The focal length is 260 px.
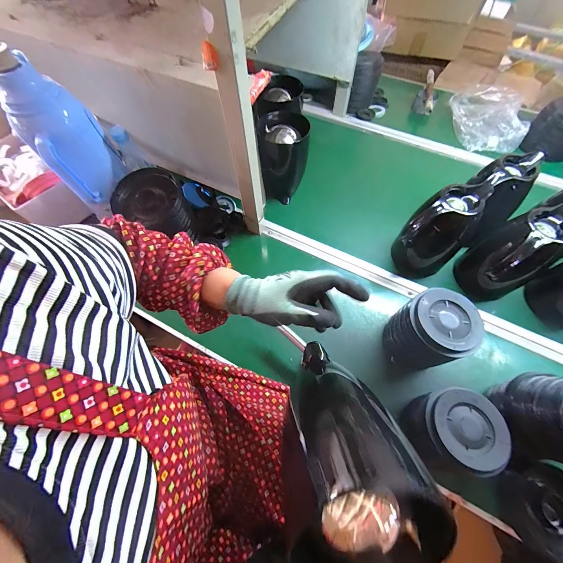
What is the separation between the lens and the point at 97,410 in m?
0.199

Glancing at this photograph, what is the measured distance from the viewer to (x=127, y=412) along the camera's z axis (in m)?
0.214

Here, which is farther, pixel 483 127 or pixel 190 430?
pixel 483 127

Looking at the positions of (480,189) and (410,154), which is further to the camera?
(410,154)

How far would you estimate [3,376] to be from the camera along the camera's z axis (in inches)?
6.20

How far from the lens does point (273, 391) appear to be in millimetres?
461

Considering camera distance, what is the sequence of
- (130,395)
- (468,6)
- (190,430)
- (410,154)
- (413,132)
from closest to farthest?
(130,395)
(190,430)
(410,154)
(413,132)
(468,6)

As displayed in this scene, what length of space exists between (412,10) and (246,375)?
6.216 ft

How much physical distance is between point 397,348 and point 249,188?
18.93 inches

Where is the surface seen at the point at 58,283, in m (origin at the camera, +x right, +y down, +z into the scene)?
(-0.172, 0.001, 0.201)

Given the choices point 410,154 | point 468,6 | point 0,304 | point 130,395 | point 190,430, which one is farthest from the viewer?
point 468,6

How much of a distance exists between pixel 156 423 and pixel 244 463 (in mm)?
192

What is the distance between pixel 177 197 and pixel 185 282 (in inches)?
11.06

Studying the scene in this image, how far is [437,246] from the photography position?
0.576 metres

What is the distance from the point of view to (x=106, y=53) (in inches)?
20.00

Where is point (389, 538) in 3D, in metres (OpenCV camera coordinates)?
(0.089, 0.212, 0.215)

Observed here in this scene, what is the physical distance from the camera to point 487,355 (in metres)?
0.553

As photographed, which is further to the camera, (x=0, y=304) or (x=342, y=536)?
(x=342, y=536)

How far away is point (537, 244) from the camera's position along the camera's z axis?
17.74 inches

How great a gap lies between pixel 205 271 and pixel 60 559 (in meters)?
0.261

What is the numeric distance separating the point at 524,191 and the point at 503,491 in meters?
0.564

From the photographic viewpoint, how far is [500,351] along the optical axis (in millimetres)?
557

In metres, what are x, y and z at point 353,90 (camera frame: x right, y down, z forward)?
(0.247, -0.659, 0.899)
